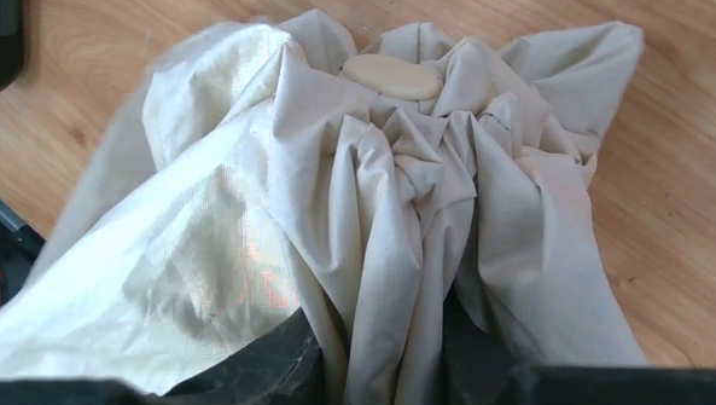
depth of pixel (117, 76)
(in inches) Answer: 14.3 inches
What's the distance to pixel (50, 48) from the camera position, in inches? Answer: 15.3 inches
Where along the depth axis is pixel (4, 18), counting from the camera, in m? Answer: 0.376 meters
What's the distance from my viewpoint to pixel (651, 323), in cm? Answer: 22.7 centimeters
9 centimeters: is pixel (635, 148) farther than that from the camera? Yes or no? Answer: yes
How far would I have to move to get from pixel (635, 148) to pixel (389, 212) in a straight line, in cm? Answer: 16.9 centimeters
